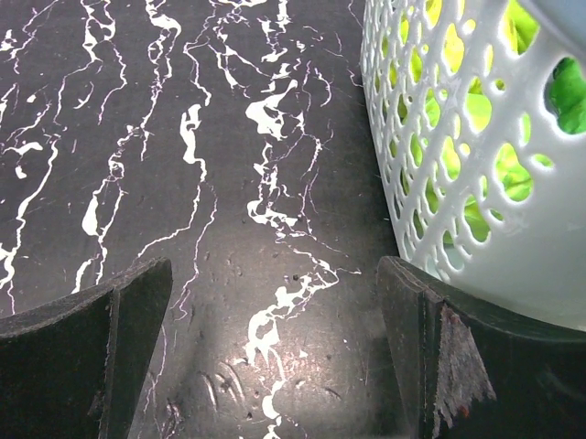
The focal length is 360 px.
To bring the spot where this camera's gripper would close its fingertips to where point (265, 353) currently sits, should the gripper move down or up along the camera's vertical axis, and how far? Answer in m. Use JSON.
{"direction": "down", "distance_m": 0.048}

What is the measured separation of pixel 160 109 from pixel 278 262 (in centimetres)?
14.4

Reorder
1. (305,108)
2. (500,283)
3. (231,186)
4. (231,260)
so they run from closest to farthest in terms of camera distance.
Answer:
(500,283)
(231,260)
(231,186)
(305,108)

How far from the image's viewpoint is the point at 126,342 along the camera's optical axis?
105mm

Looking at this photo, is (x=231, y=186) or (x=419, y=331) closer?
(x=419, y=331)

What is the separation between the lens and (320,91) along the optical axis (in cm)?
26.2

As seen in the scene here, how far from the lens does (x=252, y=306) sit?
189mm

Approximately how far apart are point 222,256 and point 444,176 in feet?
0.410

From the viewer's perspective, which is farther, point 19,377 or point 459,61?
point 459,61

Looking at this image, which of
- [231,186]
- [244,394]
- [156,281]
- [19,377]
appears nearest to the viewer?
[19,377]

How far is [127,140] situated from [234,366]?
0.165 m

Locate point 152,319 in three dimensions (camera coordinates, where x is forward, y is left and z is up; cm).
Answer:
(12.6, 5.0, -3.4)

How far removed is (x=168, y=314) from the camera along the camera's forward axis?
0.614ft

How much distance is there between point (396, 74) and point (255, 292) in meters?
0.129

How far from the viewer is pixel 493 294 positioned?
10.6cm

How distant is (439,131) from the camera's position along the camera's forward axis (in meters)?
0.128

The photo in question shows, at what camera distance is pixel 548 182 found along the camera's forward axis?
76 mm

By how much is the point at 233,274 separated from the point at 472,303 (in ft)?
0.433

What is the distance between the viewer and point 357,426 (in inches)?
6.43

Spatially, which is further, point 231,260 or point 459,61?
point 231,260

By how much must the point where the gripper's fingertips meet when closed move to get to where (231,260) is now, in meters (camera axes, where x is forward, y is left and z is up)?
(0.052, 0.027, -0.004)

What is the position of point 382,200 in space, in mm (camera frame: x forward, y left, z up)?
(219, -54, 13)

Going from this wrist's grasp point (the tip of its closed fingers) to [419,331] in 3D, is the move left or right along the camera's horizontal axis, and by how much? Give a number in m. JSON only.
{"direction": "right", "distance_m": 0.045}

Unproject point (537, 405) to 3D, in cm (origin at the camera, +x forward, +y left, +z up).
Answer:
(6.0, -4.1, -3.1)

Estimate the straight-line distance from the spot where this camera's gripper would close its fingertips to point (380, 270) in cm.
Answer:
4.4

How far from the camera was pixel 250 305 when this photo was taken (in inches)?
7.45

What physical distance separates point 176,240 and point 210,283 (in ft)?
0.110
